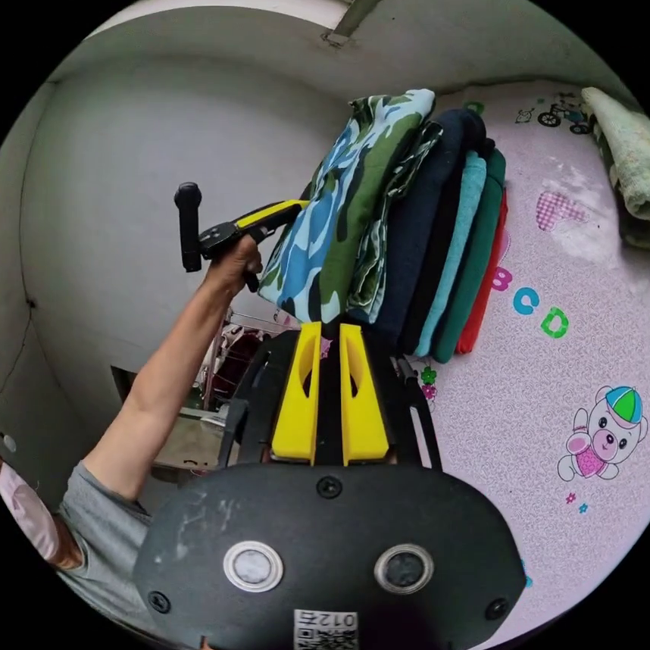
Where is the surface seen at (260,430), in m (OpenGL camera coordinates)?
(-0.021, -0.035, -0.063)

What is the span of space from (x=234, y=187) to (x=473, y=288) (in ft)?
4.14

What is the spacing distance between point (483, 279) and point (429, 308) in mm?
174

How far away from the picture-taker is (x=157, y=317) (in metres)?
1.35

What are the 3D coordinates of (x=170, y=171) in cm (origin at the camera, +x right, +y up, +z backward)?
(-85.4, 83.0, -79.1)

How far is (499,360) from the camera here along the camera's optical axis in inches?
10.89

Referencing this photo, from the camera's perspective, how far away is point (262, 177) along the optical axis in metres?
1.01

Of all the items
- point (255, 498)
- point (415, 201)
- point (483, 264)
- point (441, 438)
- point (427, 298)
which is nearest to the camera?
point (255, 498)

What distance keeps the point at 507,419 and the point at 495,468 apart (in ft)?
0.28

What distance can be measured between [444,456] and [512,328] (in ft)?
0.84

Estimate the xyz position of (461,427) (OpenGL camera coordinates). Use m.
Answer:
(0.241, -0.183, -0.304)

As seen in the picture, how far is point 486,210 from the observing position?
25.1 cm

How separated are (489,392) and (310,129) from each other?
1.41 meters

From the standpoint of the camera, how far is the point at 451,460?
298 mm

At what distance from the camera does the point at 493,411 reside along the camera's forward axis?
0.863 feet

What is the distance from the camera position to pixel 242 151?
873 mm

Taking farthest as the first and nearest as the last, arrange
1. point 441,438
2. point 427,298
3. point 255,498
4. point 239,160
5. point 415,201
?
1. point 239,160
2. point 441,438
3. point 427,298
4. point 415,201
5. point 255,498

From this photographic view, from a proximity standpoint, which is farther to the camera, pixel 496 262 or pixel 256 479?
pixel 496 262

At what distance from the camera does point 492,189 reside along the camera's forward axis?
9.56 inches

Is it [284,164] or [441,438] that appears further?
[284,164]

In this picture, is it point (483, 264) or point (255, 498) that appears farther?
point (483, 264)

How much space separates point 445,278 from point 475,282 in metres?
0.09

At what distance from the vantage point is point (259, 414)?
68mm
